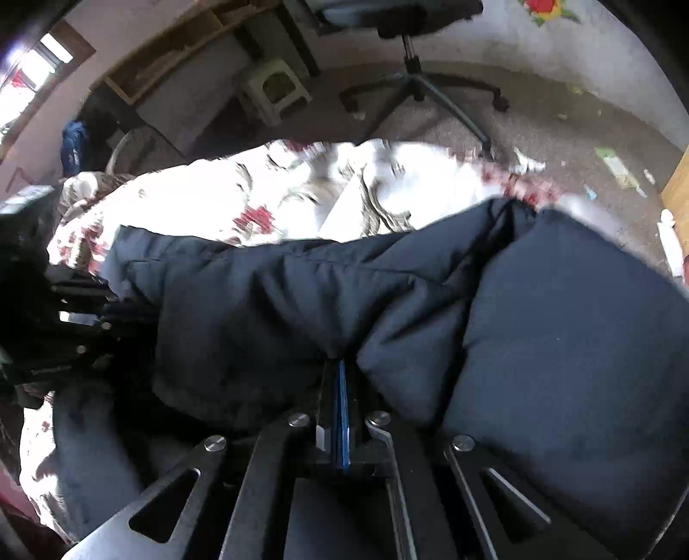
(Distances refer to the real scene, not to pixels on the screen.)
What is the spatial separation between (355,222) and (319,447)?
126 mm

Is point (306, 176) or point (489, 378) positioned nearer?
point (489, 378)

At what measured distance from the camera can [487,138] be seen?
593 mm

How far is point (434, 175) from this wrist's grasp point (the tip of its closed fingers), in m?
0.133

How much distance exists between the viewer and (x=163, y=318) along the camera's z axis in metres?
0.119

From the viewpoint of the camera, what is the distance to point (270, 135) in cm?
100.1

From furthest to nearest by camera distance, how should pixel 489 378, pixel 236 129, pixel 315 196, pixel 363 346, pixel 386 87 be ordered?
pixel 236 129 → pixel 386 87 → pixel 315 196 → pixel 363 346 → pixel 489 378

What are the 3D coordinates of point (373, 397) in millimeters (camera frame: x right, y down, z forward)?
(12, 36, 91)

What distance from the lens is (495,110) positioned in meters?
0.692

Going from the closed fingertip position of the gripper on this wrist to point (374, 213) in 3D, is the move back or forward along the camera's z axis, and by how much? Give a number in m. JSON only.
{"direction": "forward", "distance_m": 0.023}

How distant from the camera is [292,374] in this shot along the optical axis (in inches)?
4.57

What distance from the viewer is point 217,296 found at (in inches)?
4.57

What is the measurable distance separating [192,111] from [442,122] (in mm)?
1098

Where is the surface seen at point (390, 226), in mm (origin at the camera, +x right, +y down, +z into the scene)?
(29, -41, 145)

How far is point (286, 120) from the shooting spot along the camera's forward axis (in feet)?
3.311

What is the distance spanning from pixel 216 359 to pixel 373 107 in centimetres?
111.3

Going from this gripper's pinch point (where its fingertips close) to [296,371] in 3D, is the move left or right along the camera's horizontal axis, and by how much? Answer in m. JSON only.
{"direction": "left", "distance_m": 0.021}

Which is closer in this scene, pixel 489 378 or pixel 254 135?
pixel 489 378

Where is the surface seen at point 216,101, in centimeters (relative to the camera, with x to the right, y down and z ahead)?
(-61.9, -99.3, 94.3)

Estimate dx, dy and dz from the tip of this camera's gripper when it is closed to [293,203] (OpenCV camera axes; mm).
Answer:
(-36, -108, 58)

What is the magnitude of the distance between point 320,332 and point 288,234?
0.308ft

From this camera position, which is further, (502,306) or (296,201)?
(296,201)

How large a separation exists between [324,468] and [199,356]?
8.3 centimetres

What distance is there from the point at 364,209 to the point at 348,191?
0.95 inches

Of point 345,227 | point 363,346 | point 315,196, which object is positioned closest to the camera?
point 363,346

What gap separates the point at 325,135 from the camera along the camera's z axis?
0.891 m

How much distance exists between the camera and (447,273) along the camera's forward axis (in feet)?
0.334
